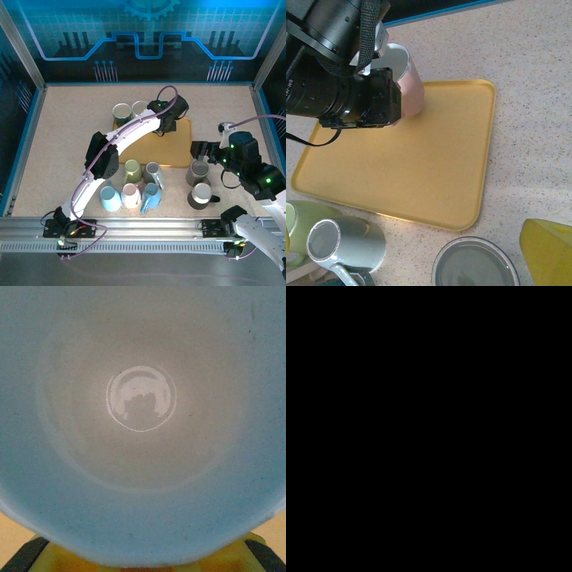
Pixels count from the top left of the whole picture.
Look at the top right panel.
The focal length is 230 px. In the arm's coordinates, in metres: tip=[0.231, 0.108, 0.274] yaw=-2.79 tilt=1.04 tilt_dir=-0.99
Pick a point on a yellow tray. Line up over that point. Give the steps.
Yellow tray: at (405, 166)
Spot straight below the gripper: (463, 260)
Error right in the picture: about -0.094 m
Error up in the picture: about 0.159 m
Picture right, in the arm's axes = (cos(yaw), sin(yaw)) = (cos(-2.79), sin(-2.79)) = (-0.939, -0.344)
Picture up, in the arm's axes = (-sin(yaw), cos(yaw)) = (0.344, -0.939)
Move = error right * picture right + error up * picture up = -0.094 * (-0.939, -0.344) + 0.159 * (0.344, -0.939) = (0.143, -0.117) m
New position = tip + move = (0.231, 0.108) + (0.143, -0.117) = (0.374, -0.009) m
Distance to move = sqrt(0.143^2 + (-0.117)^2) = 0.185 m
Lined up to begin with (within 0.02 m)? 0.185 >= 0.02, so no
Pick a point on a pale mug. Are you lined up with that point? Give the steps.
Pale mug: at (406, 84)
Spot straight below the gripper: (463, 260)
Error right in the picture: about -0.054 m
Error up in the picture: about 0.248 m
Picture right, in the arm's axes = (cos(yaw), sin(yaw)) = (cos(-2.79), sin(-2.79)) = (-0.939, -0.344)
Picture up, in the arm's axes = (-sin(yaw), cos(yaw)) = (0.344, -0.939)
Move = error right * picture right + error up * picture up = -0.054 * (-0.939, -0.344) + 0.248 * (0.344, -0.939) = (0.136, -0.214) m
New position = tip + move = (0.231, 0.108) + (0.136, -0.214) = (0.367, -0.106) m
Distance to move = sqrt(0.136^2 + (-0.214)^2) = 0.254 m
Lined up (within 0.02 m)? 0.254 >= 0.02, so no
